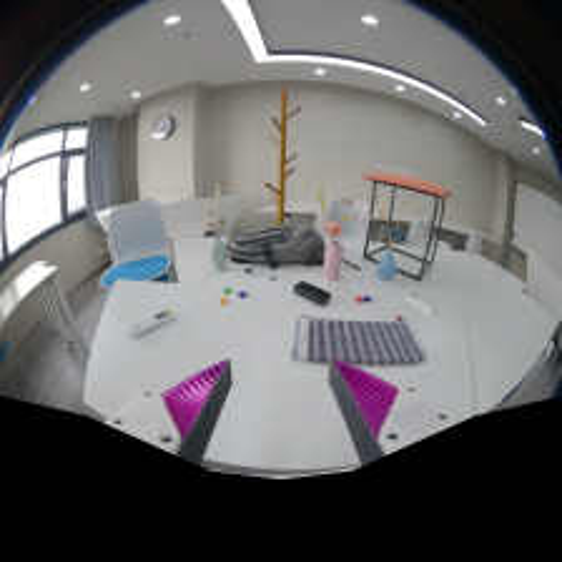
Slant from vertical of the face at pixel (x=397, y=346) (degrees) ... 88°
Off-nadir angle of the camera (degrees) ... 63°
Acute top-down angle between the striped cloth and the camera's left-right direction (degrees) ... 7°
